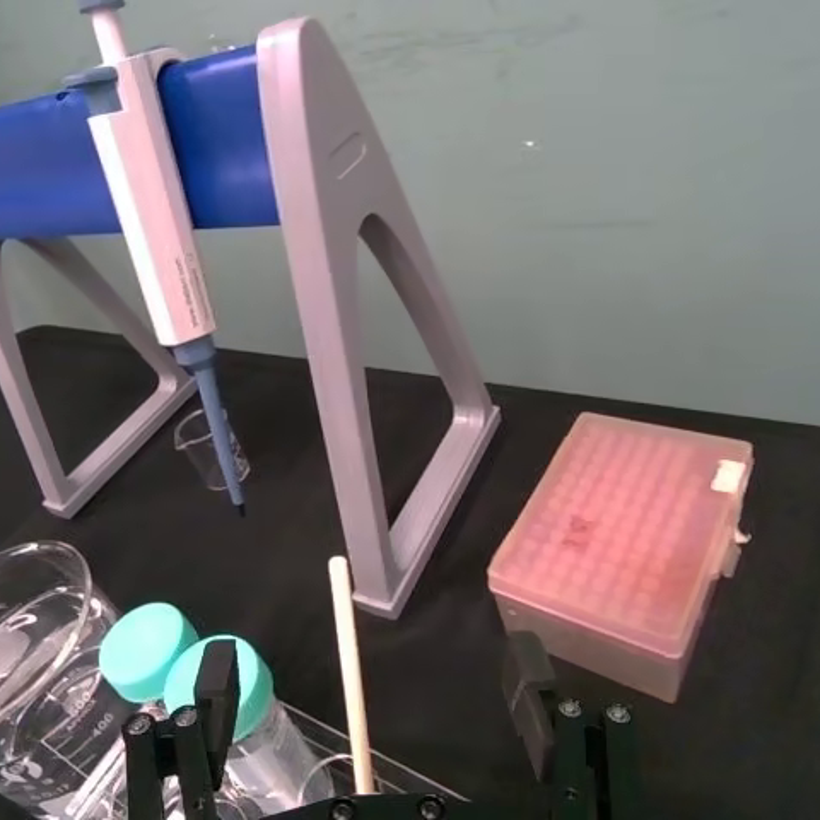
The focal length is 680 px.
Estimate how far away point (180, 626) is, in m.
0.248
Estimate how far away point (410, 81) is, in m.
0.660
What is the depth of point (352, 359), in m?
0.297
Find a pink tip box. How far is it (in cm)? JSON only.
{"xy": [612, 556], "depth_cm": 29.4}
